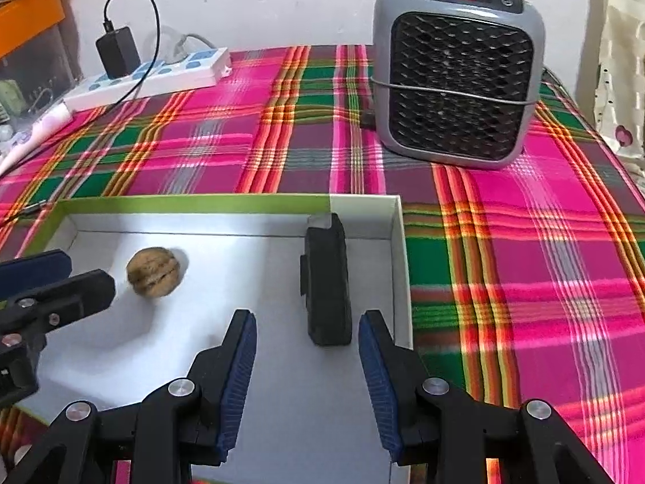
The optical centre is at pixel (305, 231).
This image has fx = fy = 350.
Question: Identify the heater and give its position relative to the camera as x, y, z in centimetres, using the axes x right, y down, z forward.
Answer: 9.7, -10.0, 18.9

